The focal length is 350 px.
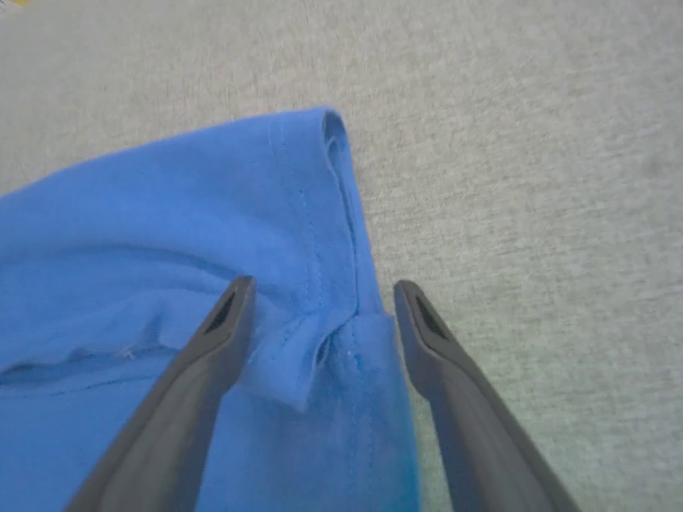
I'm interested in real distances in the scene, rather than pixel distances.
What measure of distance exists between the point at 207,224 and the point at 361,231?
54 mm

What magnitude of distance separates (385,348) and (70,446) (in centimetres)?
12.2

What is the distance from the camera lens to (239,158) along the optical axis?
0.381 ft

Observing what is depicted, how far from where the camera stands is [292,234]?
0.119 m

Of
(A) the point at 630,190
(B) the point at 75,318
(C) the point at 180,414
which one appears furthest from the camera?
(B) the point at 75,318

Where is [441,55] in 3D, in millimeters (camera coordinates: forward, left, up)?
(134, -37, 75)

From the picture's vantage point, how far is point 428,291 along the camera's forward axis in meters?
0.109

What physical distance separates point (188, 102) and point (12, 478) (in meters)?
0.171

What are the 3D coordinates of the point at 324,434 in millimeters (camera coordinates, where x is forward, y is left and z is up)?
(107, 5, -54)

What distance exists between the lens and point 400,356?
108 millimetres

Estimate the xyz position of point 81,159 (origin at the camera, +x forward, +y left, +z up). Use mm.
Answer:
(162, 128, 48)

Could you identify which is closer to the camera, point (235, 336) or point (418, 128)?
point (235, 336)

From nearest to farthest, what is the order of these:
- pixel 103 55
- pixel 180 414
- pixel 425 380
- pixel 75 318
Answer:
1. pixel 180 414
2. pixel 425 380
3. pixel 75 318
4. pixel 103 55

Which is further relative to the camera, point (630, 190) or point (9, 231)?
point (9, 231)

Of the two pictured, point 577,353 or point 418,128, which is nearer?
point 577,353

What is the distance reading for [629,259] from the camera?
101 millimetres

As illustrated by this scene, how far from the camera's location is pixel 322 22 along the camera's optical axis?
15.4cm

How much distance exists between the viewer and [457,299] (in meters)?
0.107

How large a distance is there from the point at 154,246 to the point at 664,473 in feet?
0.526

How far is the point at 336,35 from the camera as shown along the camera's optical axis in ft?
0.489

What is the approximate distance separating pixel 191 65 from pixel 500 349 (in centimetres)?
17.8

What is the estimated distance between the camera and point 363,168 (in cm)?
12.6

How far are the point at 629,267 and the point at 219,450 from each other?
0.435 feet
